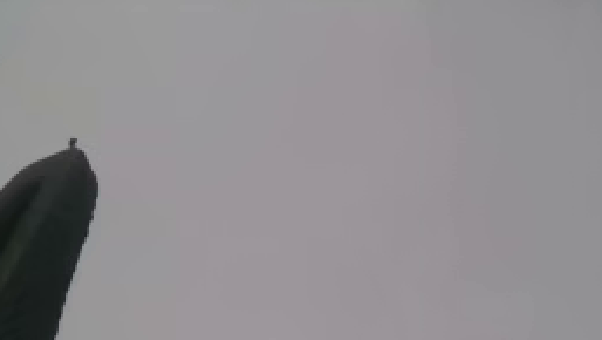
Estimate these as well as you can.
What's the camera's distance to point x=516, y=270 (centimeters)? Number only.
29.8
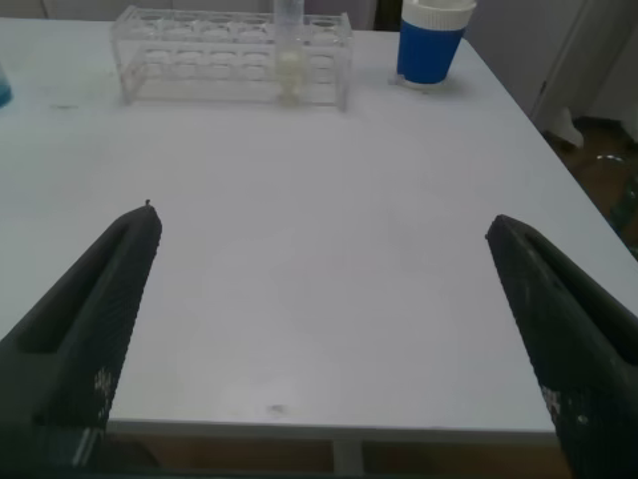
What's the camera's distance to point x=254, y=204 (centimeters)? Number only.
34.5
